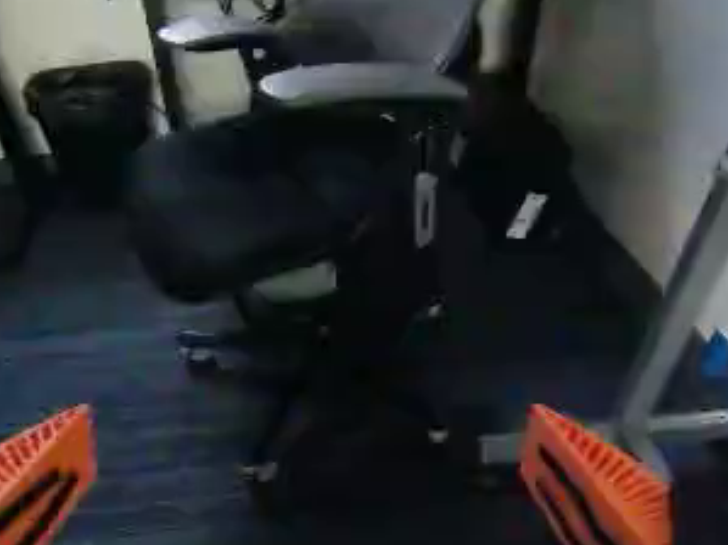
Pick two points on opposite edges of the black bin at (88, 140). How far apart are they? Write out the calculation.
True span ~ 43.2 cm
Endpoints: (88, 66), (88, 203)
Span in pixels = 203 - 66 = 137 px
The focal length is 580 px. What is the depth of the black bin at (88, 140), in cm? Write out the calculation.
Distance = focal length * true span / span in pixels = 580 * 43.2 / 137 = 182.9 cm
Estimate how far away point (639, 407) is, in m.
1.002
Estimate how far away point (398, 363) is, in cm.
133.1
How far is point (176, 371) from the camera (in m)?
1.369
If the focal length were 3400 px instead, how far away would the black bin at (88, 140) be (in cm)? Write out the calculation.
Distance = focal length * true span / span in pixels = 3400 * 43.2 / 137 = 1072.1 cm
